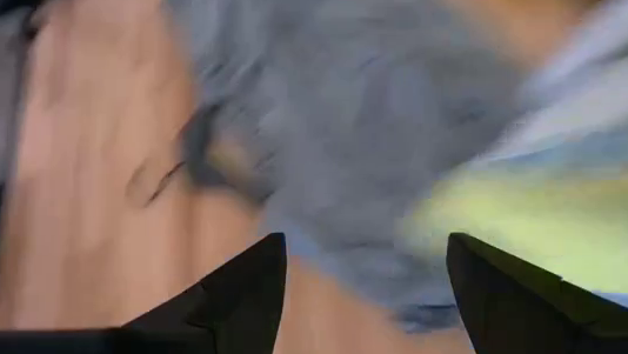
distance camera to the surface at (585, 353)	54 millimeters
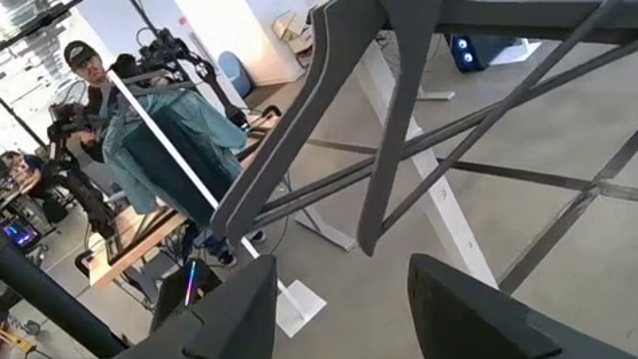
distance camera to the surface at (211, 310)	72 millimeters
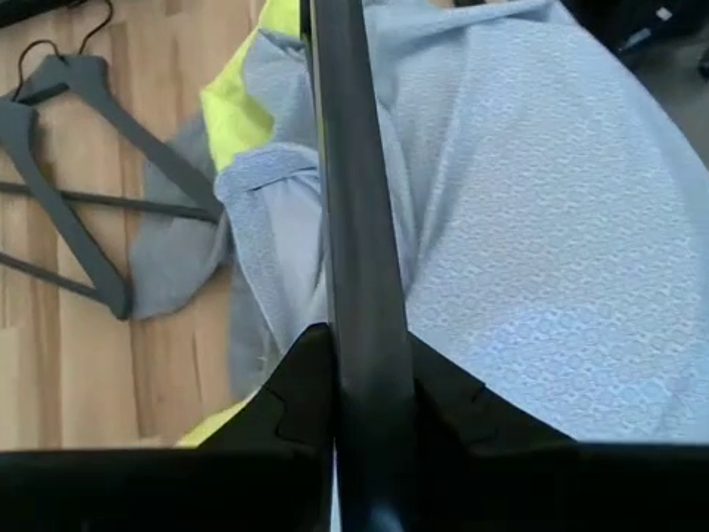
distance camera to the surface at (30, 423)	378 millimeters
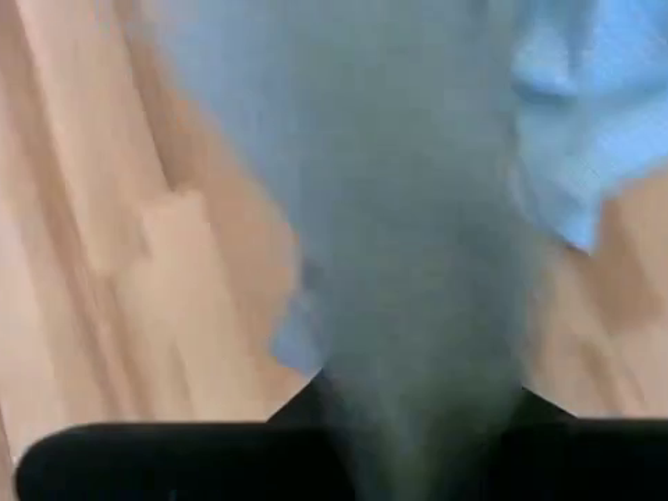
distance camera to the surface at (558, 150)	229 millimeters
